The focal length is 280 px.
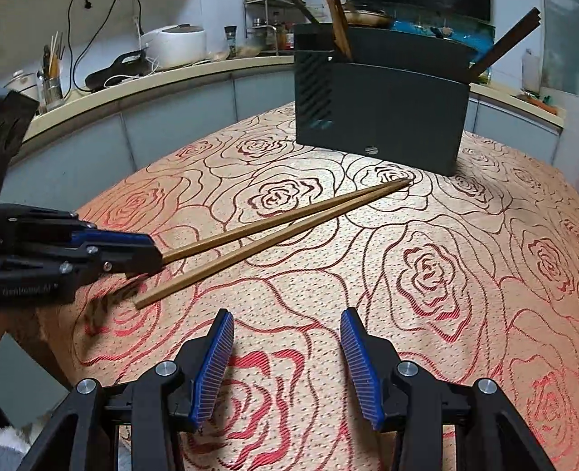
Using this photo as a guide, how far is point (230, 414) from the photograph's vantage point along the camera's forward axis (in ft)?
0.33

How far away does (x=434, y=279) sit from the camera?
162 mm

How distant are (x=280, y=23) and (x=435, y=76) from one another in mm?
1436

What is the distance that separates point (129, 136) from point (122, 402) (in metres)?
0.73

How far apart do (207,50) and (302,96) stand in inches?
43.41

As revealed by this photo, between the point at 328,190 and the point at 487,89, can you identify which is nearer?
the point at 328,190

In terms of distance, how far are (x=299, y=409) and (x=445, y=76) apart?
35.4 cm

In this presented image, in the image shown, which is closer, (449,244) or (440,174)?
(449,244)

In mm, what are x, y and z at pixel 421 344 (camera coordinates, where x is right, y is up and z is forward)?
(69, -56, 126)

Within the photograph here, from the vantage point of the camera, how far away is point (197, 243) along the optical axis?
192 mm

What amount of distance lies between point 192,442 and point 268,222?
15.8cm

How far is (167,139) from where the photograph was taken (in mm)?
721

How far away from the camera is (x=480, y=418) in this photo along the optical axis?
50 mm

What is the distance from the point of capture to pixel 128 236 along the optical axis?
162mm

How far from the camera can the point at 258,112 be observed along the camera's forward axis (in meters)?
1.02

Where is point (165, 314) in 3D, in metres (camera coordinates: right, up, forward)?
(-0.071, -0.044, 0.145)

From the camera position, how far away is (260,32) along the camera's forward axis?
1210 millimetres

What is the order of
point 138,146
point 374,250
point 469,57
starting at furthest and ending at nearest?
point 138,146 > point 469,57 > point 374,250

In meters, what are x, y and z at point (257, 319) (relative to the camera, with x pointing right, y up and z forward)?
(-0.017, -0.044, 0.143)

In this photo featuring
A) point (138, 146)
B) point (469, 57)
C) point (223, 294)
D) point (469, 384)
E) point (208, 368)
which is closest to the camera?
point (208, 368)

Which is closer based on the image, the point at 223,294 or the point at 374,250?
the point at 223,294

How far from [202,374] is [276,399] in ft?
0.15

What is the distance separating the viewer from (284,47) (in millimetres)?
1285
